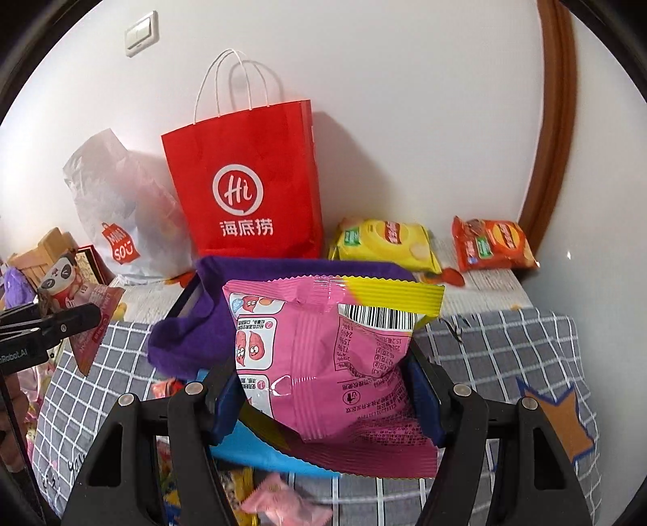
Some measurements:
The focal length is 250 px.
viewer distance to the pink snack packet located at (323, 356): 3.0 inches
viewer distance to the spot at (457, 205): 17.6 inches
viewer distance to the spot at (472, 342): 11.3 inches
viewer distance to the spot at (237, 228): 15.1 inches
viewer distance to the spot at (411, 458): 3.0 inches
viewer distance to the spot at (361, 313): 3.9 inches
